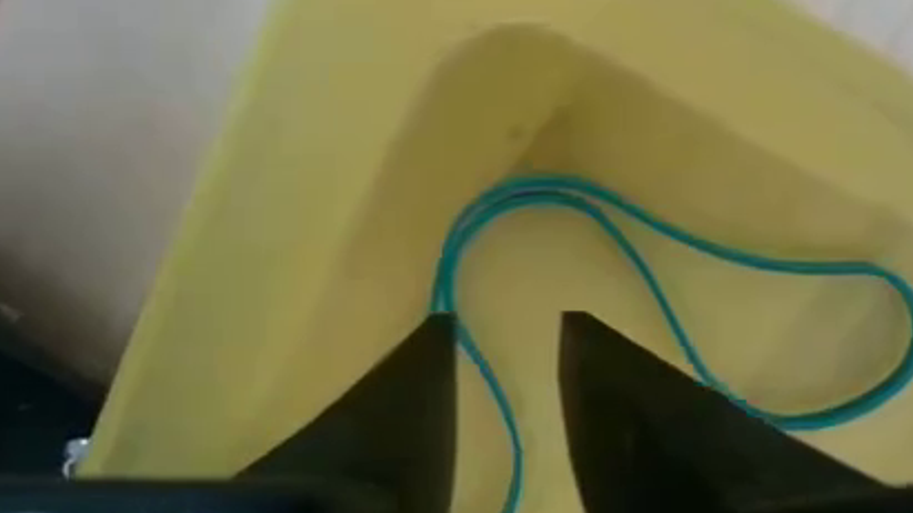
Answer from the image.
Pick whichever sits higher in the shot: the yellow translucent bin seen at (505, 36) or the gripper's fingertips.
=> the yellow translucent bin seen at (505, 36)
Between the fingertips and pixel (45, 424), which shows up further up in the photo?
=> the fingertips
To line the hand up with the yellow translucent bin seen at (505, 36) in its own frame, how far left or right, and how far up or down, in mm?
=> left by 1; up by 43
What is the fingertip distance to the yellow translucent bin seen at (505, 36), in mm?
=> 50
